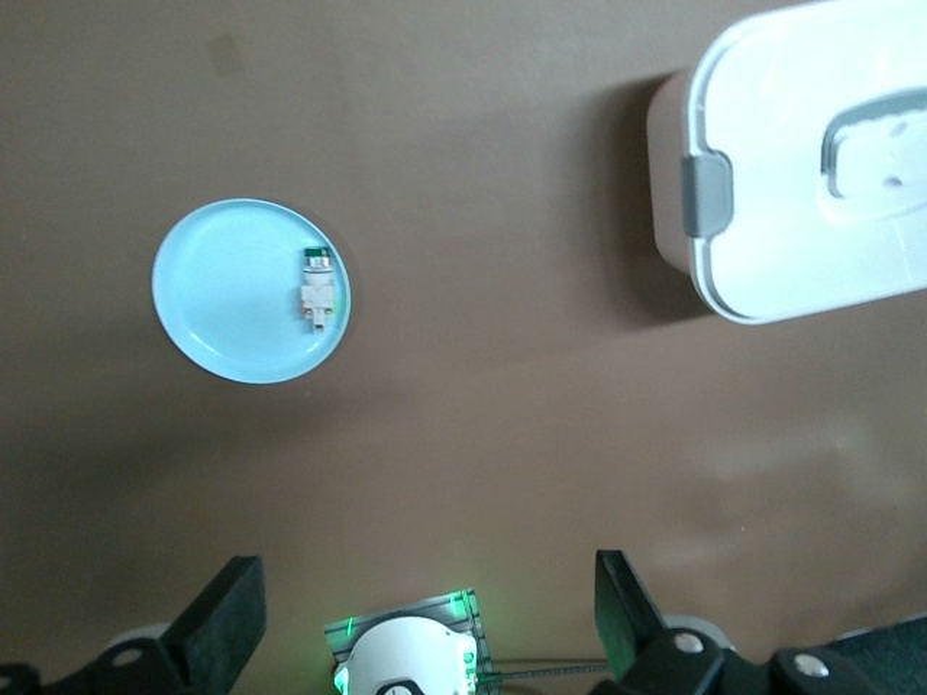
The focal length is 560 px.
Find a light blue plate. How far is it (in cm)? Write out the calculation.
Position in the image: (226, 278)
Edge pixels: (152, 291), (349, 291)
Size in the image = 349 - 152 = 197 px
Actual size ≈ 18.7 cm
Depth = focal length × actual size / size in the image = 560 × 18.7 / 197 = 53.2 cm
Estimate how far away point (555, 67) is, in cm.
53.3
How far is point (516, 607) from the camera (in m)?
0.736
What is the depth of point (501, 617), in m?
0.739
